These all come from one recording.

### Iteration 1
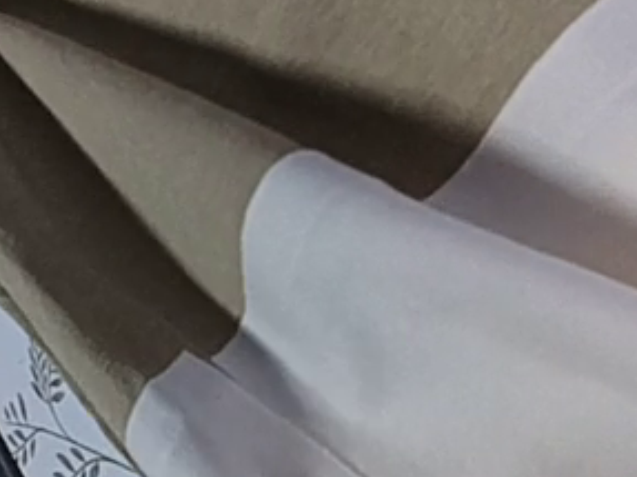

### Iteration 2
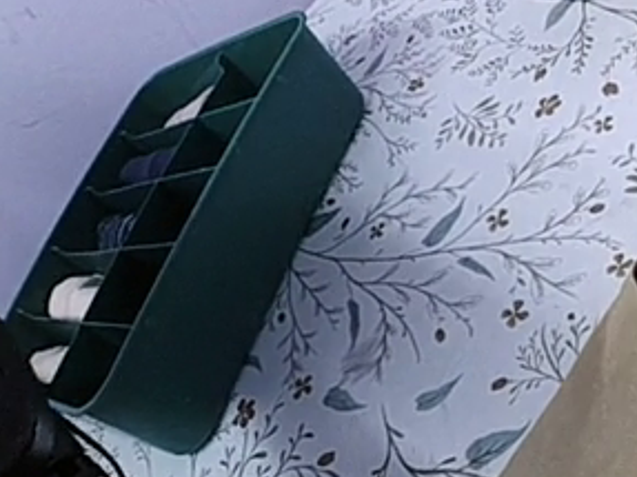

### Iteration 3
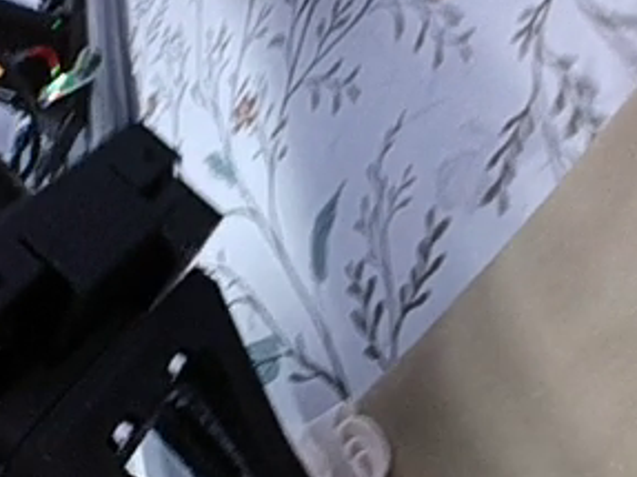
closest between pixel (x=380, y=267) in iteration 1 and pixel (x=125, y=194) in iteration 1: Pixel (x=380, y=267) in iteration 1
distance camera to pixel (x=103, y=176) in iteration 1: 5.4 inches
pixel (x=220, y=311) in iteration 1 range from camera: 4.8 inches
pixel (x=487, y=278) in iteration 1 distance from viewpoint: 3.9 inches
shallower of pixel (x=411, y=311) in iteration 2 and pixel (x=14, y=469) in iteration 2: Pixel (x=14, y=469) in iteration 2
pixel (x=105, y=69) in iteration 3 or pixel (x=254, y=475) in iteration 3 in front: Pixel (x=254, y=475) in iteration 3
